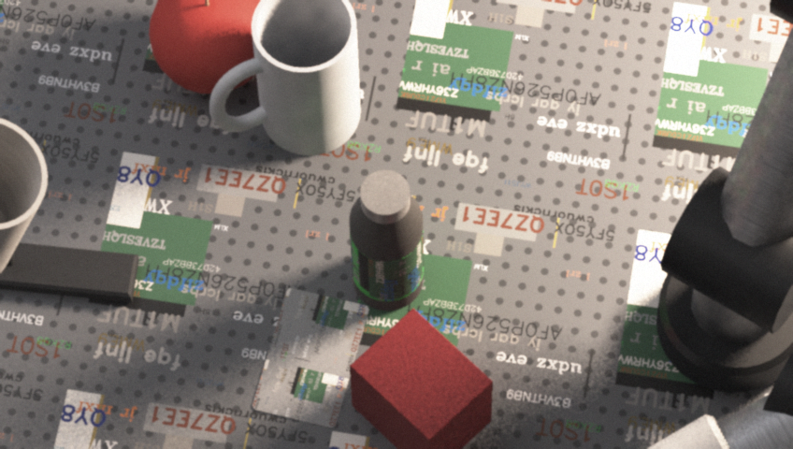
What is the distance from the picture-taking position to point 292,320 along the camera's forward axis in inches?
79.97

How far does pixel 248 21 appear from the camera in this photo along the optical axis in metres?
2.05

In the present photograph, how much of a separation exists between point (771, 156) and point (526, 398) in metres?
0.25

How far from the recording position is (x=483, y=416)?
197.9 centimetres

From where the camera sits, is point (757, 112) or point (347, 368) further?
point (347, 368)

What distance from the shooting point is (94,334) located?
6.659 ft

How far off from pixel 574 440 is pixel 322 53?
0.30m

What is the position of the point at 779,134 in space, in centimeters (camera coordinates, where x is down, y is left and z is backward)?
(-5.2, -22.0, -184.3)

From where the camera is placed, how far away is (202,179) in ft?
6.81

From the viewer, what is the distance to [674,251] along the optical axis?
1.91m

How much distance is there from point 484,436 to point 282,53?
11.23 inches

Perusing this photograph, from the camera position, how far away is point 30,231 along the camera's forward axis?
2061mm

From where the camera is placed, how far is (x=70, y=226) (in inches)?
81.18

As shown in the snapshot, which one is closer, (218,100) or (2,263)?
(2,263)

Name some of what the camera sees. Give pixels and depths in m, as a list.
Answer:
- card (310,357): 2.020 m
- bottle (386,242): 1.949 m

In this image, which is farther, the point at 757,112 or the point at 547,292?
the point at 547,292

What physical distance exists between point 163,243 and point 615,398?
30.7 cm

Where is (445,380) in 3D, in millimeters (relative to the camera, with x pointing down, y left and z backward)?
(94, -30, -1942)
